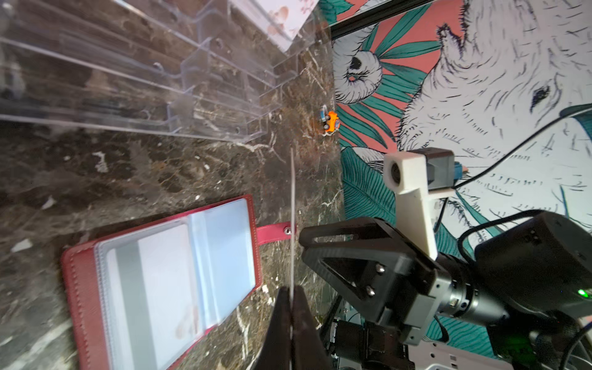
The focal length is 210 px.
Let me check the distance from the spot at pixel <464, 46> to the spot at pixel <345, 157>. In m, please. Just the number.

0.419

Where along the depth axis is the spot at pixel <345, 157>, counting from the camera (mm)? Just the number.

730

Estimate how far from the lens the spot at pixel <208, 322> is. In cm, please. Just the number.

18.1

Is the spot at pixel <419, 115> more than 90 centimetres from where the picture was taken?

No

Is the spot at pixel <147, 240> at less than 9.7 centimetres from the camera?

No

